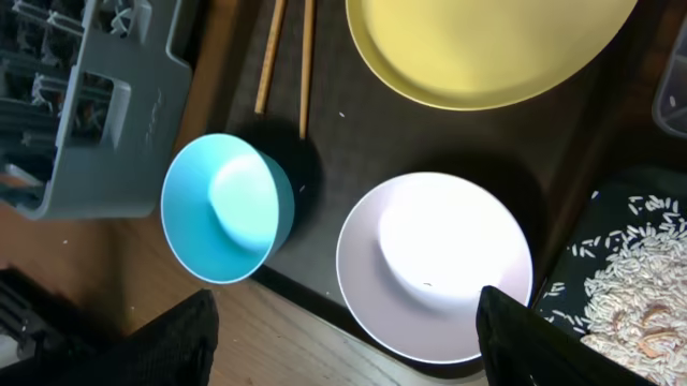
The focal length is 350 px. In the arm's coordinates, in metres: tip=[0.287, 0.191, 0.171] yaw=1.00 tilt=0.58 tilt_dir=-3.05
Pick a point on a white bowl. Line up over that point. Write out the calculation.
White bowl: at (433, 242)
Going straight down, the gripper lands at: (428, 243)
Gap right in the image: about 0.003 m
Gap up in the image: about 0.001 m
Image right, in the arm's axes = (cos(yaw), sin(yaw)) = (cos(1.00), sin(1.00)) = (0.540, 0.841)
Image up, in the arm's axes = (-sin(yaw), cos(yaw)) = (-0.841, 0.540)
Move = gap right * image right + gap up * image up = 0.003 * (0.540, 0.841) + 0.001 * (-0.841, 0.540) = (0.001, 0.003) m
Target = tip + move = (0.287, 0.191) + (0.001, 0.003) = (0.288, 0.194) m
Distance to move = sqrt(0.001^2 + 0.003^2) = 0.003 m
Lined up already (within 0.02 m)? 0.003 < 0.02, so yes
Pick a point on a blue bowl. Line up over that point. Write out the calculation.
Blue bowl: at (228, 193)
Going straight down, the gripper lands at: (428, 243)
Gap right in the image: about -0.185 m
Gap up in the image: about 0.036 m
Image right, in the arm's axes = (cos(yaw), sin(yaw)) = (cos(1.00), sin(1.00)) = (0.540, 0.841)
Image up, in the arm's axes = (-sin(yaw), cos(yaw)) = (-0.841, 0.540)
Move = gap right * image right + gap up * image up = -0.185 * (0.540, 0.841) + 0.036 * (-0.841, 0.540) = (-0.130, -0.136) m
Target = tip + move = (0.287, 0.191) + (-0.130, -0.136) = (0.157, 0.055) m
Distance to move = sqrt((-0.130)^2 + (-0.136)^2) = 0.188 m
Lined up already (within 0.02 m)? 0.188 >= 0.02, so no
